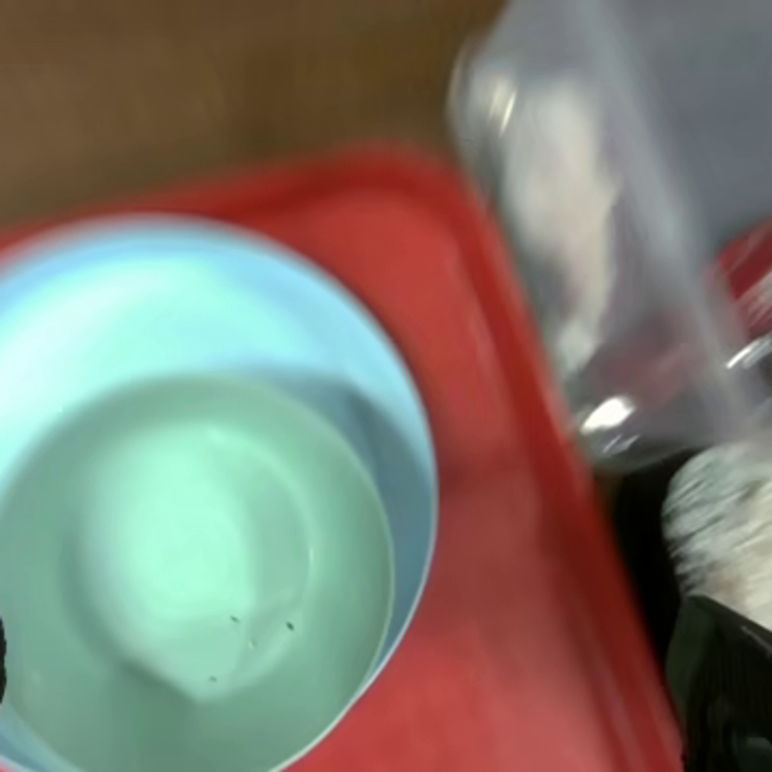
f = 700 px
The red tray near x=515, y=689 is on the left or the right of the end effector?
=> Right.
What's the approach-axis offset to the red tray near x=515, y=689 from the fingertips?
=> 12 cm.
